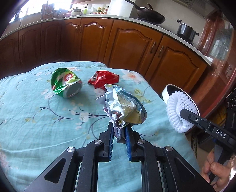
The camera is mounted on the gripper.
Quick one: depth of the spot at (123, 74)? roughly 35.4 cm
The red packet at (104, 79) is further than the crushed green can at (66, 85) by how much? roughly 5.1 cm
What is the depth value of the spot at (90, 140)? roughly 15.7 cm
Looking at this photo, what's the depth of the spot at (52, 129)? roughly 14.7 cm
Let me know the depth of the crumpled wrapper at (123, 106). roughly 9.4 cm
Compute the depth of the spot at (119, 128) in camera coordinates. roughly 10.2 cm
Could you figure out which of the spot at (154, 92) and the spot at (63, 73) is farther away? the spot at (154, 92)
